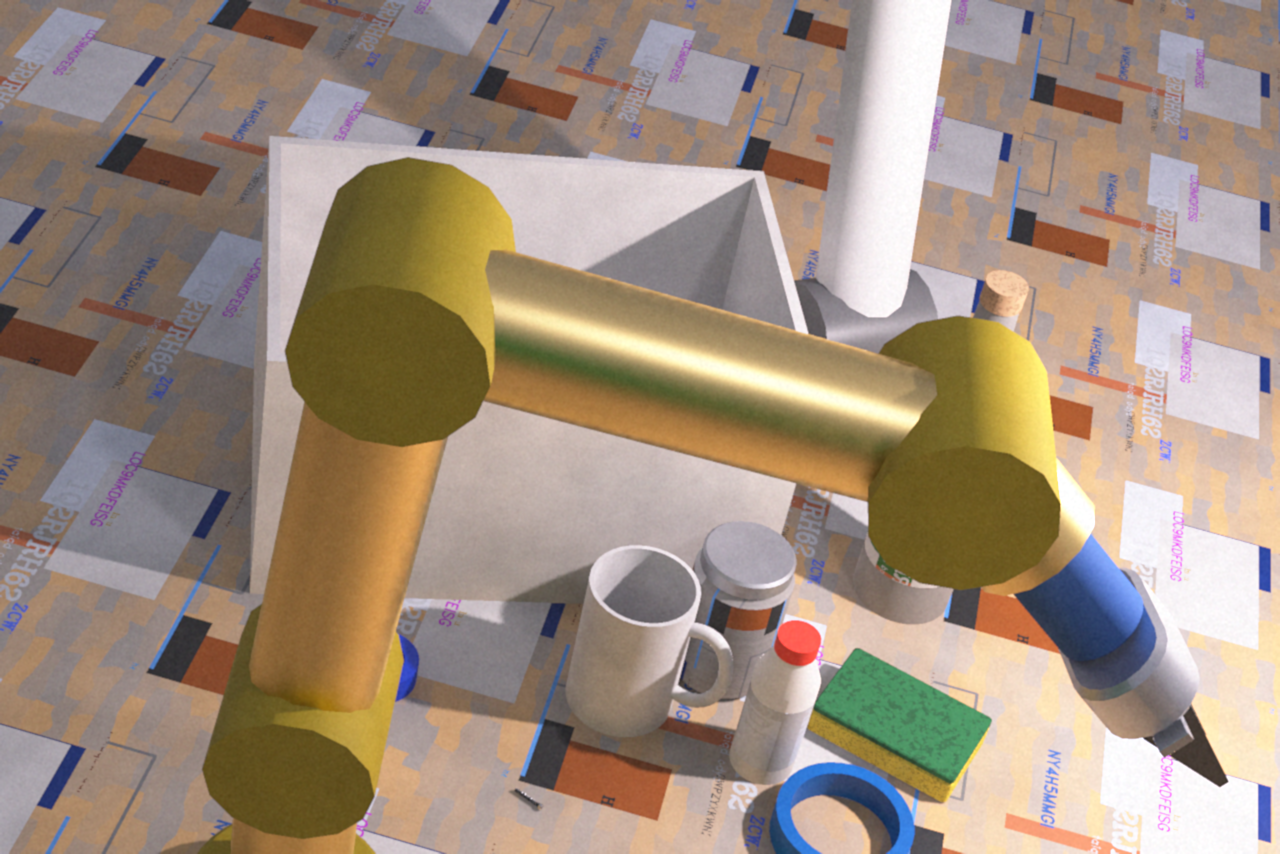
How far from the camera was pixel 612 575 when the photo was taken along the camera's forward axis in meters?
1.53

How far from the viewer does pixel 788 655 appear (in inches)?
57.29

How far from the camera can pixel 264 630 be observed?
3.873 feet

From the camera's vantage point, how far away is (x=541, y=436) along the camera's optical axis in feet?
4.96

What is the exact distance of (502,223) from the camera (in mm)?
1068

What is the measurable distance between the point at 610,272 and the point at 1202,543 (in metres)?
0.54

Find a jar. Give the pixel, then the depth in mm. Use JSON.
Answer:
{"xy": [739, 600], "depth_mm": 1514}

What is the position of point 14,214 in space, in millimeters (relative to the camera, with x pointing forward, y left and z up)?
(1863, 532, 181)

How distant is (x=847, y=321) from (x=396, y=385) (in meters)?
0.75

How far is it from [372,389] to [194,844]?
0.51 meters

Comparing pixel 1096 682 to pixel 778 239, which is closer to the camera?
pixel 1096 682

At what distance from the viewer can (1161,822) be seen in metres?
1.56

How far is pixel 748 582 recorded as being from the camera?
150.5 cm

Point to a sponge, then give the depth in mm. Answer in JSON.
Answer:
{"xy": [899, 724], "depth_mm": 1554}

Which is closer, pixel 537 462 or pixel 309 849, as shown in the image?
pixel 309 849

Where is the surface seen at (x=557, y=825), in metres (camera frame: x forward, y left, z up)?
(1.470, 0.055, -0.267)

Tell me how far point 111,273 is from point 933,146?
2.738ft

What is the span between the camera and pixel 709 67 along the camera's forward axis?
2.23 metres

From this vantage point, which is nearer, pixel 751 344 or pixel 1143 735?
pixel 751 344
